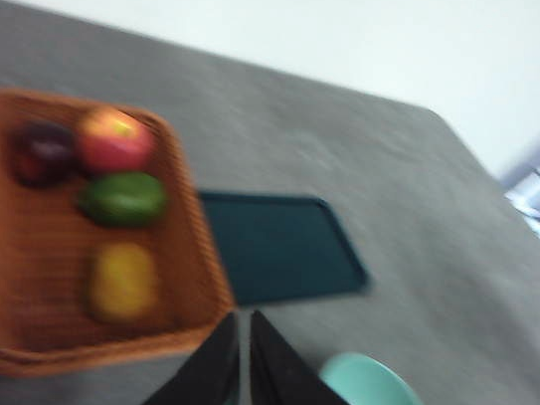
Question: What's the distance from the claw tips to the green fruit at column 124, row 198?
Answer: 32.9 cm

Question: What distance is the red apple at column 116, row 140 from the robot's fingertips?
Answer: 36.1 cm

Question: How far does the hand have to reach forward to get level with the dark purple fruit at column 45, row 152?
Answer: 30.2 cm

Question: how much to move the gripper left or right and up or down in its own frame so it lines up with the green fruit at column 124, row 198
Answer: left by 11.5 cm; down by 6.3 cm

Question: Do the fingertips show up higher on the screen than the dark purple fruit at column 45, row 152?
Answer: no

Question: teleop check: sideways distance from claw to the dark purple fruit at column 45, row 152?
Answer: left by 18.3 cm

